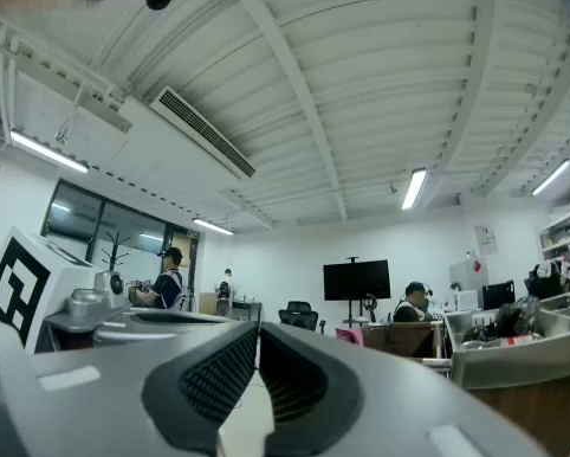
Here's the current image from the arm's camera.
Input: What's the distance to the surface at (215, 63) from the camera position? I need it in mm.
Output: 1312 mm
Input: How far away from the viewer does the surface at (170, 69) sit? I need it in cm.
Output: 127.7 cm
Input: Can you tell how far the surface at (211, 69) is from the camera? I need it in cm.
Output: 136.2 cm
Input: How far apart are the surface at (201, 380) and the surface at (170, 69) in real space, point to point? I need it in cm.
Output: 244.3 cm
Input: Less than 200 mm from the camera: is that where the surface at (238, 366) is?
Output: Yep
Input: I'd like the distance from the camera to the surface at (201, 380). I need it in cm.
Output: 5.8 cm
